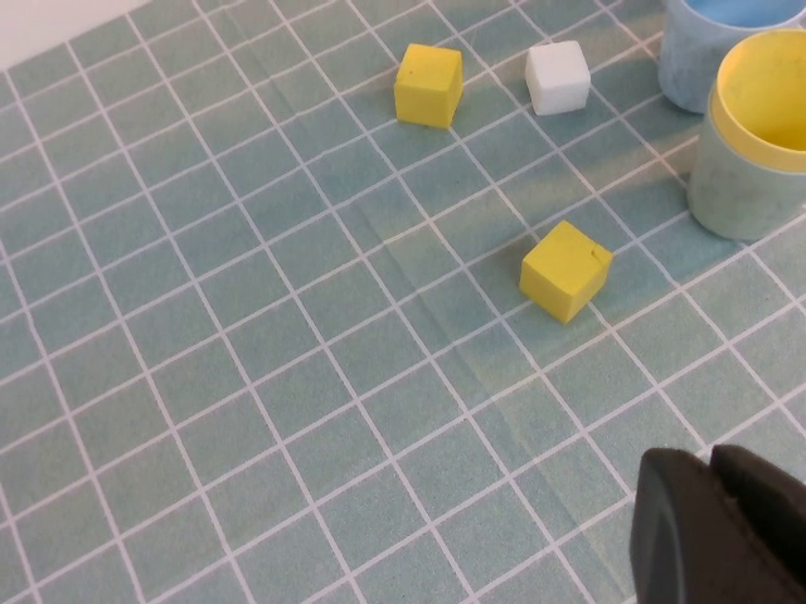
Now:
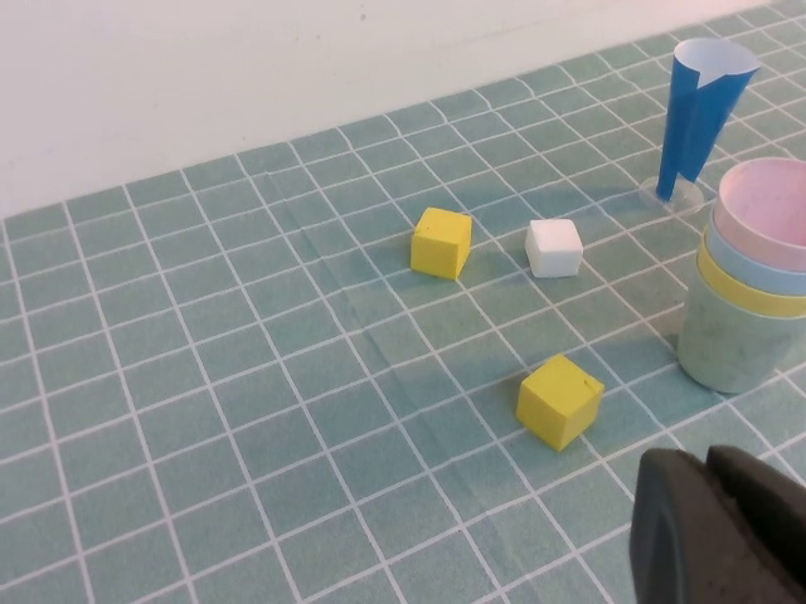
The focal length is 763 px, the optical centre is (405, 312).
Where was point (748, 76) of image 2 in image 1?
out of view
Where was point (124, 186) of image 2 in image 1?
[67, 43]
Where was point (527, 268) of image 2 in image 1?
[527, 105]
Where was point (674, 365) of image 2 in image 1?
[689, 213]
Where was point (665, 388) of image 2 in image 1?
[681, 239]
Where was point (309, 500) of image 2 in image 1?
[311, 399]
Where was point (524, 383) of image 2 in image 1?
[526, 260]
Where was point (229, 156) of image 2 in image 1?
out of view
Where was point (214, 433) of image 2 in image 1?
[207, 334]
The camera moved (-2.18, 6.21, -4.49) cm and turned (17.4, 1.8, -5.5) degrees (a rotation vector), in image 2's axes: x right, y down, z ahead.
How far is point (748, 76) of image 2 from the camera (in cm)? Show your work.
Match in image 1: out of view, so can't triangulate
Estimated depth: about 53.0 cm
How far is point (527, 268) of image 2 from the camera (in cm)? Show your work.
Match in image 1: (527, 105)
Lens distortion: small
With the camera's turn undone = (527, 105) rotated by (-17.4, -1.8, 5.5) degrees = (507, 353)
Shift in y = 353 - 268 = 85 px
Pixels from centre = 353 - 312 = 41 px
Depth = (focal length * move down - pixels from centre * move ahead) / shift = (763 * 6.21 - 41 * (-4.49)) / 85 = (4738.23 - (-184.09)) / 85 = 4922.32 / 85 = 57.9 cm
